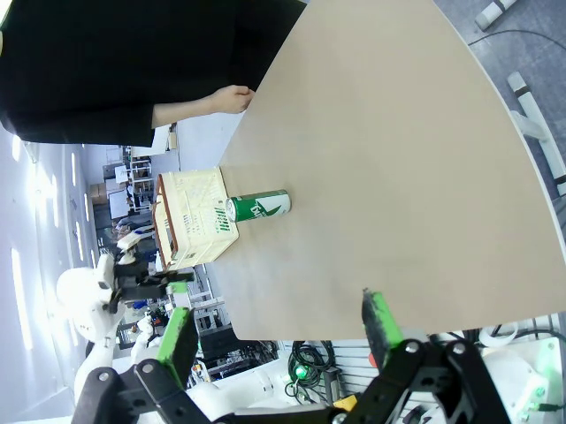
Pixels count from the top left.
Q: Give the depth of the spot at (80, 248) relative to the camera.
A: The spot at (80, 248) sits about 455.2cm away.
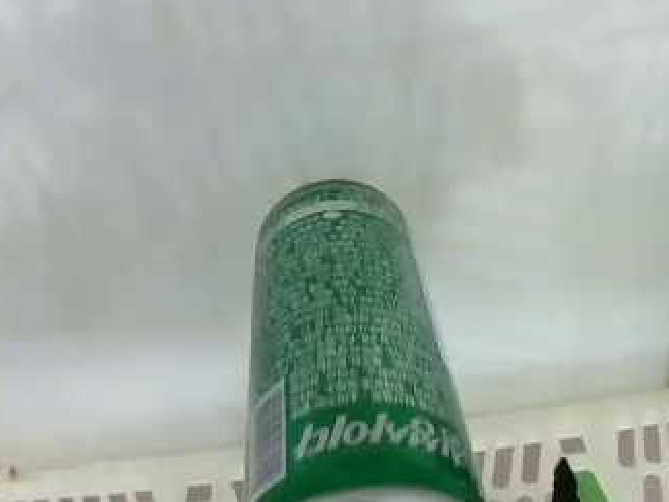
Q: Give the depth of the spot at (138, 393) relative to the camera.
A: The spot at (138, 393) sits about 28.0cm away.
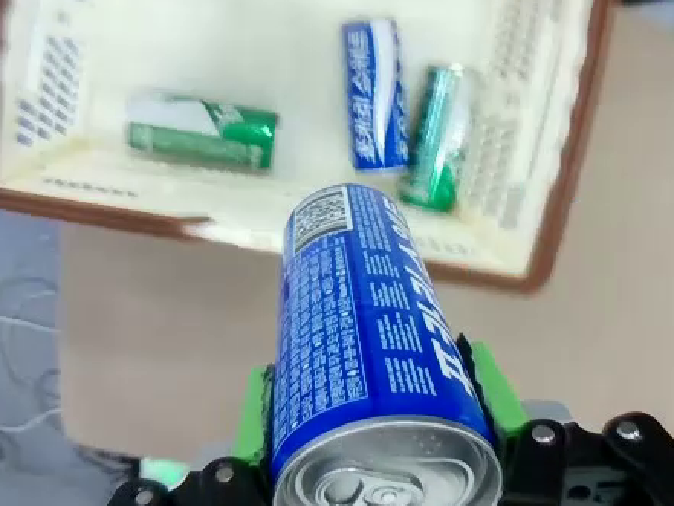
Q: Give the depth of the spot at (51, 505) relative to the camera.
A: The spot at (51, 505) sits about 160.6cm away.
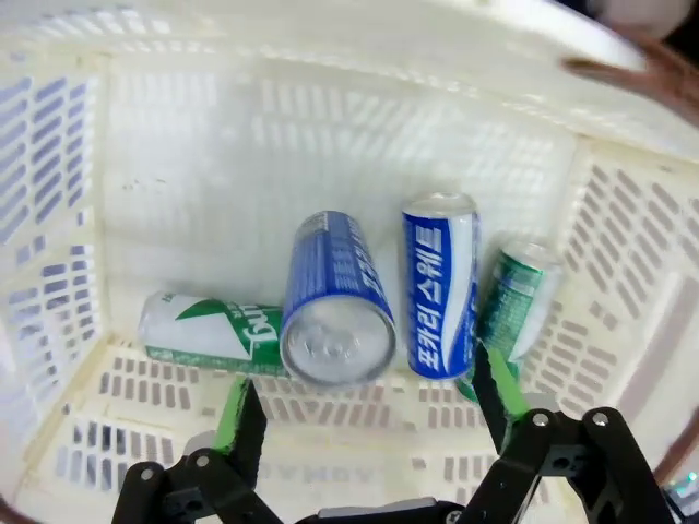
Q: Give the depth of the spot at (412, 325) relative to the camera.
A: The spot at (412, 325) sits about 28.4cm away.
